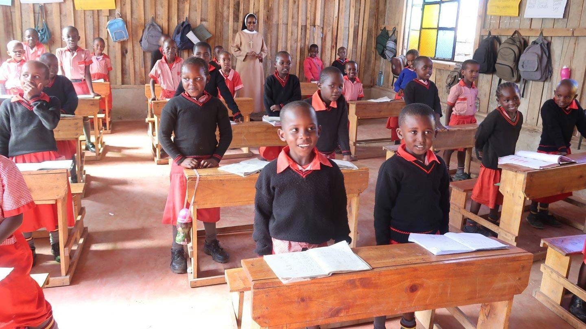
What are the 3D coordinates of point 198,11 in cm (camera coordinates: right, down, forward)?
(-186, -301, 920)

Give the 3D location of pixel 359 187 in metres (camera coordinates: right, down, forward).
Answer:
(0.47, 0.16, 3.29)

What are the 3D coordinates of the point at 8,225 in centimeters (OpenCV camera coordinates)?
(-125, 27, 205)

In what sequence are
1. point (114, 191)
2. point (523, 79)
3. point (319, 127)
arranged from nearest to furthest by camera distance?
point (319, 127) → point (114, 191) → point (523, 79)

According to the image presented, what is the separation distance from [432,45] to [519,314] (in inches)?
269

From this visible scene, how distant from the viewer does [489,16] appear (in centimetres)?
723

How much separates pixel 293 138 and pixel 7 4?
8.23 m

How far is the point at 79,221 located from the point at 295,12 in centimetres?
742

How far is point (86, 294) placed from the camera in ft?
9.81

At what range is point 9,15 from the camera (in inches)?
325

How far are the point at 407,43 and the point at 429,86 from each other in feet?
15.4

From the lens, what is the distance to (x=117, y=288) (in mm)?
3074

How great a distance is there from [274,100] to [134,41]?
15.7 ft

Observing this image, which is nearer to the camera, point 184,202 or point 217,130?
point 184,202

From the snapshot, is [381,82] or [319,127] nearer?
[319,127]

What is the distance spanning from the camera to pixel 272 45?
9891 millimetres

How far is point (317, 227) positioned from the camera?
2.13 metres

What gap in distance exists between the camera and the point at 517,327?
9.24 feet

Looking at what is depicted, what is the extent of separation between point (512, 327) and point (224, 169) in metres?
2.02

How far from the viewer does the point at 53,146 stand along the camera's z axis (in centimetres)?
369

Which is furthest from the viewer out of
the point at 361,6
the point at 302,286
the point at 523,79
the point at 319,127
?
the point at 361,6

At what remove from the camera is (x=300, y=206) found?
2098mm
